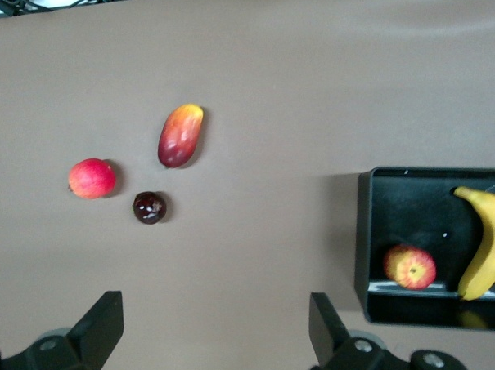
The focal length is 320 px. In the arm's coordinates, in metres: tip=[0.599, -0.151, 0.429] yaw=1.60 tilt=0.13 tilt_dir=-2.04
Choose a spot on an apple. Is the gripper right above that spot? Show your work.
Apple: pixel (410, 267)
Where the gripper would land: (258, 216)
Gap right in the image ≈ 0.244 m
Gap up in the image ≈ -0.078 m
Image right, in the arm's axes = (cos(yaw), sin(yaw)) = (cos(1.60), sin(1.60)) = (-0.029, 1.000)
Image up, in the arm's axes = (-sin(yaw), cos(yaw)) = (-1.000, -0.029)
Move = gap right × image right + gap up × image up = 0.244 × (-0.029, 1.000) + (-0.078) × (-1.000, -0.029) = (0.071, 0.246) m
Goal = tip + move = (0.599, -0.151) + (0.071, 0.246) = (0.670, 0.095) m
Length of the move = √(0.071² + 0.246²) = 0.256 m
Lined up (within 0.02 m)? 0.256 ≥ 0.02, so no
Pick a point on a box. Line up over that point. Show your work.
Box: pixel (363, 234)
Where the gripper would land: (258, 216)
Gap right in the image ≈ 0.172 m
Gap up in the image ≈ -0.025 m
Image right, in the arm's axes = (cos(yaw), sin(yaw)) = (cos(1.60), sin(1.60)) = (-0.029, 1.000)
Image up, in the arm's axes = (-sin(yaw), cos(yaw)) = (-1.000, -0.029)
Move = gap right × image right + gap up × image up = 0.172 × (-0.029, 1.000) + (-0.025) × (-1.000, -0.029) = (0.020, 0.173) m
Goal = tip + move = (0.599, -0.151) + (0.020, 0.173) = (0.619, 0.022) m
Length of the move = √(0.020² + 0.173²) = 0.174 m
Lined up to begin with (within 0.02 m)? 0.174 ≥ 0.02, so no
